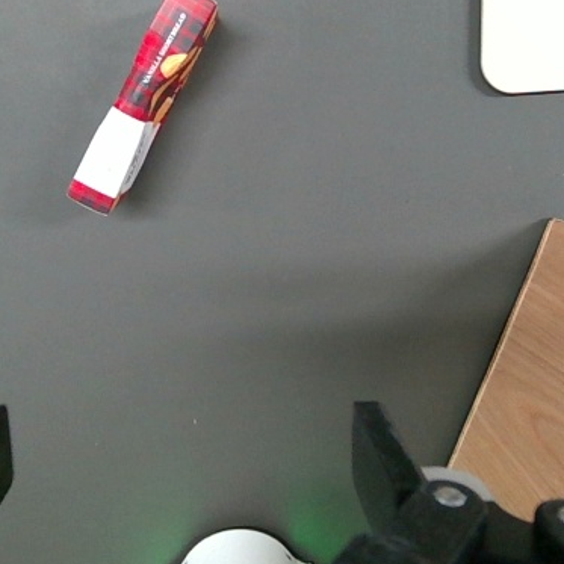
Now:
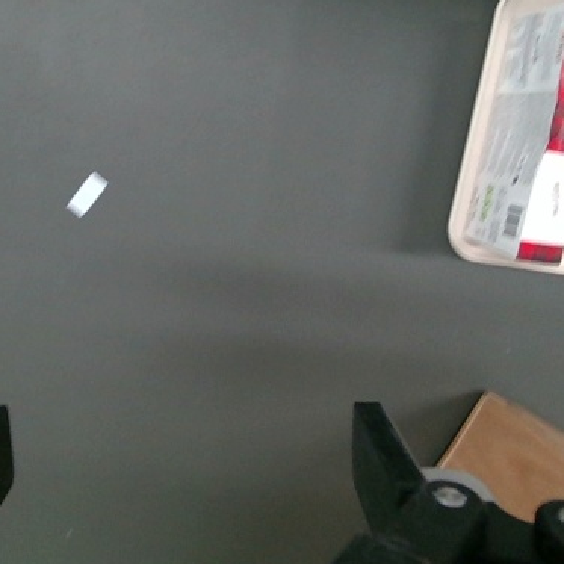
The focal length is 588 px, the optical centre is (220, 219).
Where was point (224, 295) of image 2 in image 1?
[287, 176]
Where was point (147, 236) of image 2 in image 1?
[207, 136]
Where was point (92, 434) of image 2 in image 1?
[197, 326]
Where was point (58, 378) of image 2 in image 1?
[156, 282]
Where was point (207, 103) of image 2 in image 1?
[235, 2]
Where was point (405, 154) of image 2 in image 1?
[427, 8]
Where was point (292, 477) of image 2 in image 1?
[384, 332]
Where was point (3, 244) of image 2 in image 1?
hidden
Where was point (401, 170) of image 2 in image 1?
[426, 23]
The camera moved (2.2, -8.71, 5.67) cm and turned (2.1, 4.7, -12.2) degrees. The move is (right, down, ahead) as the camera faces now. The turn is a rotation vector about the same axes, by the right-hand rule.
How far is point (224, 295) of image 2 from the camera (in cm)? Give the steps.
Same point in image 1: (287, 176)
Lens distortion: small
With the camera's turn undone = (287, 176) rotated by (-2.1, -4.7, 12.2) degrees = (244, 208)
Shift in y = 208 − 295 = -87 px
Pixels from centre = 208 − 219 = -11 px
Depth = (focal length × move down − pixels from centre × move ahead) ÷ shift = (588 × (-8.71) − (-11) × 5.67) ÷ (-87) = (-5121.48 − (-62.37)) ÷ (-87) = -5059.11 ÷ (-87) = 58.2 cm
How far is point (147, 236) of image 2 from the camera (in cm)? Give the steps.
Same point in image 1: (207, 136)
Lens distortion: small
With the camera's turn undone = (207, 136) rotated by (-2.1, -4.7, 12.2) degrees = (175, 151)
Shift in y = 151 − 236 = -85 px
Pixels from centre = 151 − 219 = -68 px
Depth = (focal length × move down − pixels from centre × move ahead) ÷ shift = (588 × (-8.71) − (-68) × 5.67) ÷ (-85) = (-5121.48 − (-385.56)) ÷ (-85) = -4735.92 ÷ (-85) = 55.7 cm
